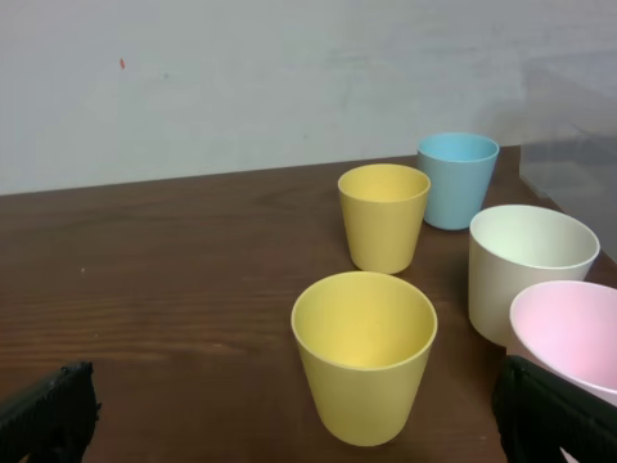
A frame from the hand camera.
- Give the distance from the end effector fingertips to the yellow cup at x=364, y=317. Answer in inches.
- Approximately 7.1 in.
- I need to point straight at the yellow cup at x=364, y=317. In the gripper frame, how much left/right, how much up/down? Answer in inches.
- You'd move 2.0 in right and 3.7 in down.
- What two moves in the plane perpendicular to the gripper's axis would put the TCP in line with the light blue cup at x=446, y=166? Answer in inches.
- Go 5.8 in right and 1.7 in down.
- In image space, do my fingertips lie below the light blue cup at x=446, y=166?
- Yes.
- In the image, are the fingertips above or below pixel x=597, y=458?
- The fingertips appear above pixel x=597, y=458 in the image.
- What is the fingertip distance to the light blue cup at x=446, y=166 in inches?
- Close to 13.3 in.
